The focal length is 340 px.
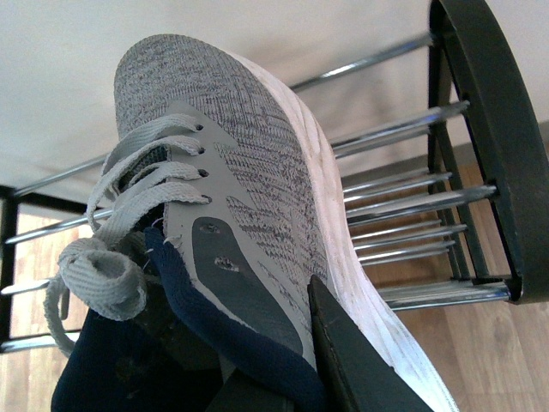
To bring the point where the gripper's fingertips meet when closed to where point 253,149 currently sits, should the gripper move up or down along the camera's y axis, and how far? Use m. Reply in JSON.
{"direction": "up", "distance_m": 0.044}

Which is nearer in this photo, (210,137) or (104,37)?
(210,137)

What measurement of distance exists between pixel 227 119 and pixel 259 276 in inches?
2.80

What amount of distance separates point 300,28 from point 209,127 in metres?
0.174

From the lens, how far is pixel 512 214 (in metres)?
0.151

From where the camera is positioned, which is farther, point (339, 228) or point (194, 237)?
point (339, 228)

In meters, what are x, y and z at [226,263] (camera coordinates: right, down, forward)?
(-0.011, 0.012, 0.075)

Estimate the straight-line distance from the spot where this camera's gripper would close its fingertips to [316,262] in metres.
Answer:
0.011

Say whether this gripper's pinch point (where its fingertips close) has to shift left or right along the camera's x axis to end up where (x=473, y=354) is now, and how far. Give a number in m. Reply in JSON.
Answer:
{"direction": "right", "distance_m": 0.347}

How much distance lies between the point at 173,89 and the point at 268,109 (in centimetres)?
4.2

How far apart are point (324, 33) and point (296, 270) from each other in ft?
0.755

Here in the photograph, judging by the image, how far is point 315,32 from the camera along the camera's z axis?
0.259 m

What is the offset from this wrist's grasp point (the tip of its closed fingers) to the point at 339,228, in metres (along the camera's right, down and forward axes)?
(0.018, -0.015, 0.037)

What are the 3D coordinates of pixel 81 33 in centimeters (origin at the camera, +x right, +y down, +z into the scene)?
(-13.4, -12.2, 23.5)

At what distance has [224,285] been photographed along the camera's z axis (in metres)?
0.070

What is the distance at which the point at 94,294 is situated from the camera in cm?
7.7

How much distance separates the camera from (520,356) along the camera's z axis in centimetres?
58.0

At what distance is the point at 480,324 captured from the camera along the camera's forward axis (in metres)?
0.612

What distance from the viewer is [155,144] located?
11.1 cm

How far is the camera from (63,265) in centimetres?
8.0

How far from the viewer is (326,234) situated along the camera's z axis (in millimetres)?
128

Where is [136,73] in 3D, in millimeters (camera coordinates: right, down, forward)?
(-65, -64, 159)

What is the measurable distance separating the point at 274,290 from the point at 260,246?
0.013 m

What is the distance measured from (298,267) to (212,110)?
74 mm

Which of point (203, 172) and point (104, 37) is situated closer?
point (203, 172)

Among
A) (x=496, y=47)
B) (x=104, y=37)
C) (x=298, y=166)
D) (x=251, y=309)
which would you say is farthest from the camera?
(x=104, y=37)

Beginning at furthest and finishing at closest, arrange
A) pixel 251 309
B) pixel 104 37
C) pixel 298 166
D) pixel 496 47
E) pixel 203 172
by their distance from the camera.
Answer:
pixel 104 37 → pixel 496 47 → pixel 298 166 → pixel 203 172 → pixel 251 309
